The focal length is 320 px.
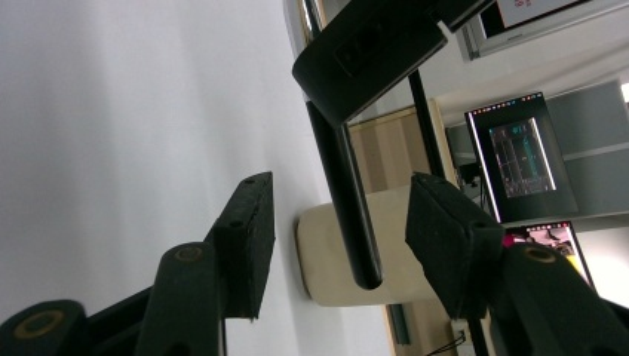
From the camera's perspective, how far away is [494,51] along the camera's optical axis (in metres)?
1.287

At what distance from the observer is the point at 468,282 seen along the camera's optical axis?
64 mm

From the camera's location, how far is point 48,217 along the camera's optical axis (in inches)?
4.33

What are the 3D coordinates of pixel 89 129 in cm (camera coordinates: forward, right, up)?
(13.0, -9.1, 2.0)

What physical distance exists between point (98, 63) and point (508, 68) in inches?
57.94

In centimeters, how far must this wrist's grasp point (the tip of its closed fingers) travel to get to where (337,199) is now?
0.2

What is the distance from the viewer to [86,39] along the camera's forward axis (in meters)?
0.139

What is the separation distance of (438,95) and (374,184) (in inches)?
18.78

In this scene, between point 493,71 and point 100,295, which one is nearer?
point 100,295

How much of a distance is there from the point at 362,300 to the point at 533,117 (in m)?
1.762

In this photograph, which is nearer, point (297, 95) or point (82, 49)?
point (82, 49)

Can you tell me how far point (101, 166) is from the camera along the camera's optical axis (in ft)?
0.431

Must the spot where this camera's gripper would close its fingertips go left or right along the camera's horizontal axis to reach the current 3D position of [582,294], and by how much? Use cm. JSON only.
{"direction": "right", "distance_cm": 3.5}

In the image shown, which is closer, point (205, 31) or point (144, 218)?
point (144, 218)

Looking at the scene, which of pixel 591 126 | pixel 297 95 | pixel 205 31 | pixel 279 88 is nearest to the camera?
pixel 205 31

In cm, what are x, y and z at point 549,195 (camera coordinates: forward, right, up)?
(154.0, 113.4, -8.3)

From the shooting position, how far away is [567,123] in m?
1.789

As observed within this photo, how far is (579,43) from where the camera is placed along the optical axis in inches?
46.96

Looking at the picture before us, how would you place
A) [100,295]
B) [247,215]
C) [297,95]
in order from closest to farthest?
[247,215] < [100,295] < [297,95]

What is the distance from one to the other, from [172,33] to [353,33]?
0.484ft

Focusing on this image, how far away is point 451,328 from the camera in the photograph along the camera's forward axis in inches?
51.55

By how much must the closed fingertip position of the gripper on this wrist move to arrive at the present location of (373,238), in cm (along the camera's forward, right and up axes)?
(0.9, 1.3, -1.6)

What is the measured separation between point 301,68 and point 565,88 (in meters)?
2.103

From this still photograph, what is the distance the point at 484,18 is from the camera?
51.20 inches

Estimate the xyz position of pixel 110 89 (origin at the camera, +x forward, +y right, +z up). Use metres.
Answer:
(0.143, -0.091, 0.040)

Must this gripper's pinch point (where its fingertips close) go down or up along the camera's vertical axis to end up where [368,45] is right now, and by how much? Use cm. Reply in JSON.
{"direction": "up", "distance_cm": 4.2}

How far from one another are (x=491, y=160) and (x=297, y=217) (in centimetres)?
166.6
